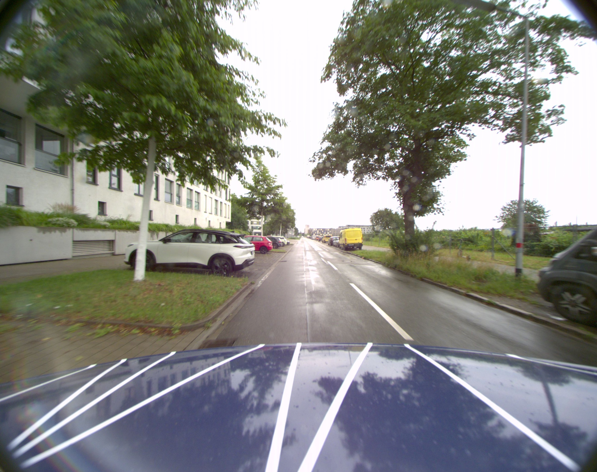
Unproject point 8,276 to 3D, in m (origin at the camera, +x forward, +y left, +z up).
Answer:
(6.28, 8.73, -1.14)

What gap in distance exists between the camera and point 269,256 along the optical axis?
16.7 m

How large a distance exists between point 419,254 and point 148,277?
11261 mm

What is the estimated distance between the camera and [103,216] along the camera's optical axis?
1369 cm

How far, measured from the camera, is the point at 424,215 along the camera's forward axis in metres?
11.7

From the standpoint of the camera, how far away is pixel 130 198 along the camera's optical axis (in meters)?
15.7

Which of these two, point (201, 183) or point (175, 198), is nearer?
point (201, 183)

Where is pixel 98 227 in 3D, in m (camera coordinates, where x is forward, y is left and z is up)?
(10.39, 9.97, 0.53)

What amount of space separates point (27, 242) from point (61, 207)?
3.70m

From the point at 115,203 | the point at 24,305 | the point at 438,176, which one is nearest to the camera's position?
the point at 24,305

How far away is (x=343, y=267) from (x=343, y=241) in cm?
1503

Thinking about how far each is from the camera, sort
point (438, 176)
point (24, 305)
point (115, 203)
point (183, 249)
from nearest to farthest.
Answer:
point (24, 305)
point (183, 249)
point (438, 176)
point (115, 203)

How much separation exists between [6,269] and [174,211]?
1475cm

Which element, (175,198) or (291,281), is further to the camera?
(175,198)

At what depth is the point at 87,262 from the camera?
9.32 m

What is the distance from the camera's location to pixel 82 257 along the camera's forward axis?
947 centimetres

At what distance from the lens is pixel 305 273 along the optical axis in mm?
8714

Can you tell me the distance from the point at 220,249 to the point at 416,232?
9059mm

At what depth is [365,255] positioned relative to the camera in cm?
1548

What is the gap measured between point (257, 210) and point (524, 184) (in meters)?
16.9

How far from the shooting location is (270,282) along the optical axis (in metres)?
7.57

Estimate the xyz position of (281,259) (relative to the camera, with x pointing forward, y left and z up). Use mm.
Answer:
(15175, 1289, -1558)

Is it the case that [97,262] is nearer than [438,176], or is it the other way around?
[97,262]
